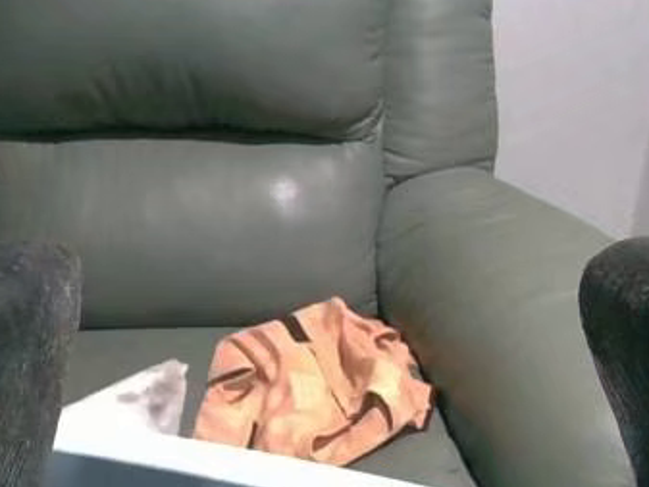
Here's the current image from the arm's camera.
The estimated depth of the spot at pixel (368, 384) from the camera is 0.80 metres.
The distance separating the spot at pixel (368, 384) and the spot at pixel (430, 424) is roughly 0.07 metres.
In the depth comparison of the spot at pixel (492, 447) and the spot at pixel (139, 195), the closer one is the spot at pixel (492, 447).
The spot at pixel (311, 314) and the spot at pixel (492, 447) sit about 0.28 metres from each other.
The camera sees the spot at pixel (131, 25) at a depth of 0.94 metres.
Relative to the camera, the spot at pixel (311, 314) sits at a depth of 0.92 metres.
